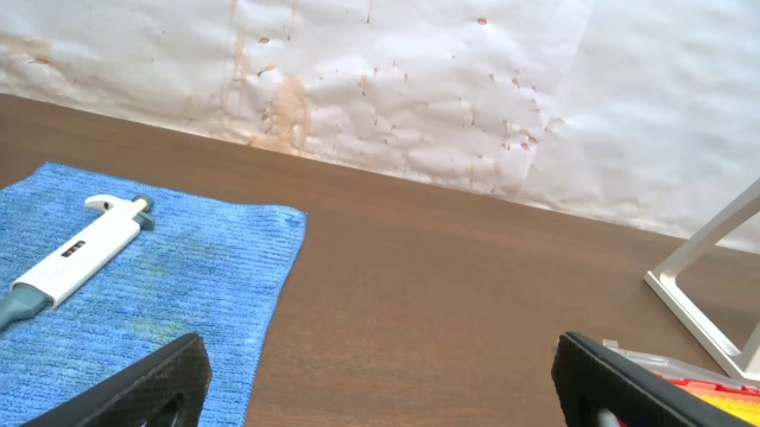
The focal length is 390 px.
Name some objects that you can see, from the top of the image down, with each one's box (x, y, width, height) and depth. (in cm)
- blue towel: [0, 164, 306, 263], 34.4 cm
- white metal stand: [645, 179, 115, 206], 37.4 cm

